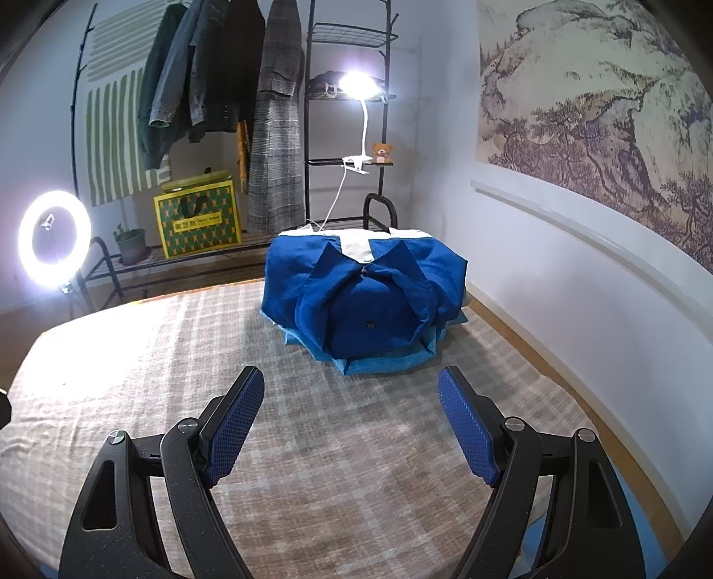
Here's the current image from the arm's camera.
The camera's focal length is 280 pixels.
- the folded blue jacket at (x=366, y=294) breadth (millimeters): 301
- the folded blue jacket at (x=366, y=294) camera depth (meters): 0.39
